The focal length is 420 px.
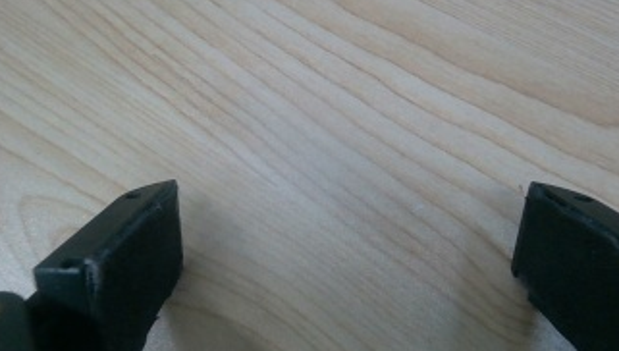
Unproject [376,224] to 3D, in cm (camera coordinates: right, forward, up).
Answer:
(1.7, 10.7, -1.3)

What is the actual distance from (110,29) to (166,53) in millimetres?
23

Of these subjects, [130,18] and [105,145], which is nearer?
[105,145]

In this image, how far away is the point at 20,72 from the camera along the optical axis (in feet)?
0.430

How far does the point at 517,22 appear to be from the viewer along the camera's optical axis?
142 millimetres

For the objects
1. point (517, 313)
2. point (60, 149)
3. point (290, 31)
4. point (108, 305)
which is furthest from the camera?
point (290, 31)

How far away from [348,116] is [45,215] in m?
0.086

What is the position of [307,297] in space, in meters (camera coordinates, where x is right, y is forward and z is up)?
(0.000, 0.098, -0.029)

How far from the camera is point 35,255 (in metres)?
0.103

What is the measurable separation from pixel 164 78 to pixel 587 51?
0.442 ft

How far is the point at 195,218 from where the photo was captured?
10.8 centimetres

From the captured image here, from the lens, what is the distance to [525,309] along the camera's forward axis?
0.097 meters

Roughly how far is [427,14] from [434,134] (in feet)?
0.160

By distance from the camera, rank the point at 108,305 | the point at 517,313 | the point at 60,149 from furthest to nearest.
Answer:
the point at 60,149 > the point at 517,313 > the point at 108,305

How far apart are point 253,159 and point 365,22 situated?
63 millimetres

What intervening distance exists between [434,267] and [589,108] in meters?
0.071

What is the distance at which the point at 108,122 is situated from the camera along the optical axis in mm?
122

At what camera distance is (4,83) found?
0.423 ft

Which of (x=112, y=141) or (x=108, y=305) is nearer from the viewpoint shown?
(x=108, y=305)

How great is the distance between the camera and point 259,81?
12.9 centimetres

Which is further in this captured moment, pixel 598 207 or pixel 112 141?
pixel 112 141

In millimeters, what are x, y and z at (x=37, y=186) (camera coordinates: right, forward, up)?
(-74, 112, -3)

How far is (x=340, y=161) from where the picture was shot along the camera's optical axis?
0.116 m
